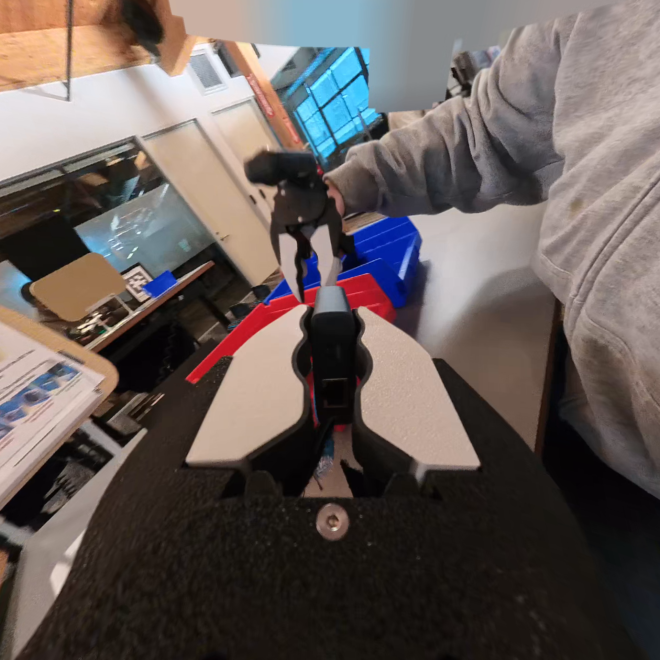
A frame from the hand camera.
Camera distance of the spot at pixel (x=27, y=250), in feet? ~4.0 ft
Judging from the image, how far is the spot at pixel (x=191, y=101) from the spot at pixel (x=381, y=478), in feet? ~17.9 ft
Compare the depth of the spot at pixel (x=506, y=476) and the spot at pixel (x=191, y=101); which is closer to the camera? the spot at pixel (x=506, y=476)
